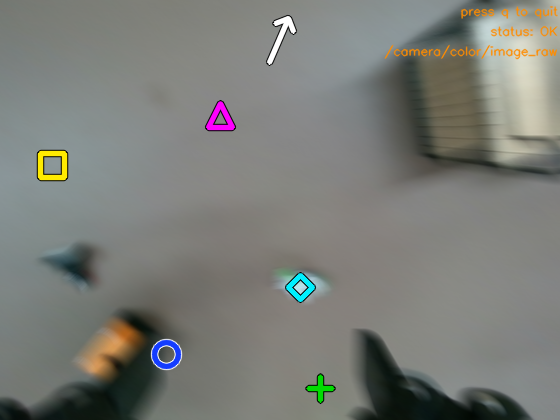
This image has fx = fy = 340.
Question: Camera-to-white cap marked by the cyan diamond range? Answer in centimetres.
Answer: ~51.0 centimetres.

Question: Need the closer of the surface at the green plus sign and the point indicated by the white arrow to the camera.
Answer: The point indicated by the white arrow.

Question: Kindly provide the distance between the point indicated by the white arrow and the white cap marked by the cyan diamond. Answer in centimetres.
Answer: ~37.9 centimetres.

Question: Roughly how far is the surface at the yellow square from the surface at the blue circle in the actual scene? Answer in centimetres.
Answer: ~35.0 centimetres.

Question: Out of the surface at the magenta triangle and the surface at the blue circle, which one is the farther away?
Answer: The surface at the blue circle.

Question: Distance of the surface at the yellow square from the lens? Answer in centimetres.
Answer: ~49.7 centimetres.

